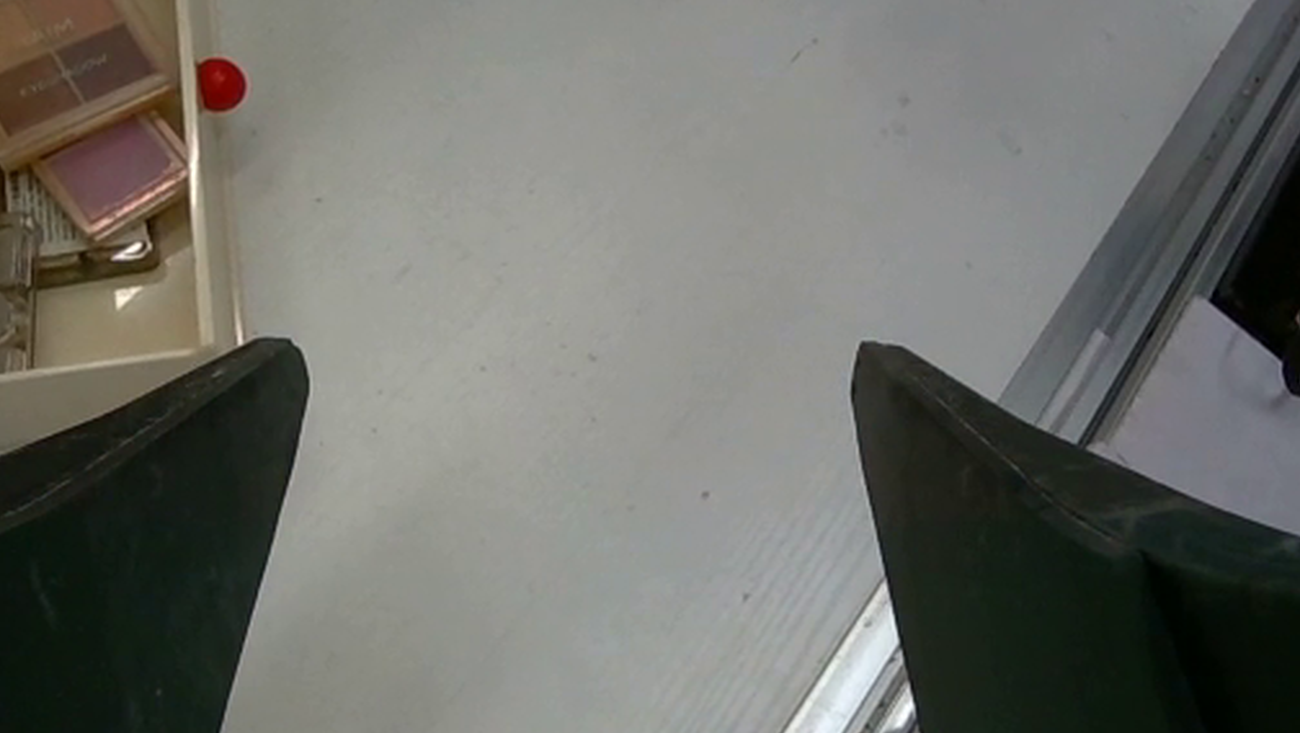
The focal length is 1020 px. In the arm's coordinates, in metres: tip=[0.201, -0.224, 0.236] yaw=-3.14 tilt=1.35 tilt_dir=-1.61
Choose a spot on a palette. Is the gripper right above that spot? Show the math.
Palette: pixel (47, 50)
Going straight down, the gripper lands at: (478, 583)
Gap right in the image ≈ -0.166 m
Gap up in the image ≈ 0.168 m
Image right, in the arm's axes = (cos(yaw), sin(yaw)) = (cos(-3.14), sin(-3.14)) = (-1.000, -0.002)
Image up, in the arm's axes = (-sin(yaw), cos(yaw)) = (0.002, -1.000)
Move = gap right × image right + gap up × image up = -0.166 × (-1.000, -0.002) + 0.168 × (0.002, -1.000) = (0.166, -0.168) m
Target = tip + move = (0.201, -0.224) + (0.166, -0.168) = (0.367, -0.392) m
Distance to move = √(0.166² + (-0.168)²) = 0.236 m
Lined up (within 0.02 m)? 0.236 ≥ 0.02, so no
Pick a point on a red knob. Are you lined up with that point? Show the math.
Red knob: pixel (220, 76)
Going straight down, the gripper lands at: (478, 583)
Gap right in the image ≈ -0.105 m
Gap up in the image ≈ 0.160 m
Image right, in the arm's axes = (cos(yaw), sin(yaw)) = (cos(-3.14), sin(-3.14)) = (-1.000, -0.002)
Image up, in the arm's axes = (-sin(yaw), cos(yaw)) = (0.002, -1.000)
Move = gap right × image right + gap up × image up = -0.105 × (-1.000, -0.002) + 0.160 × (0.002, -1.000) = (0.105, -0.160) m
Target = tip + move = (0.201, -0.224) + (0.105, -0.160) = (0.306, -0.384) m
Distance to move = √(0.105² + (-0.160)²) = 0.191 m
Lined up (within 0.02 m)? 0.191 ≥ 0.02, so no
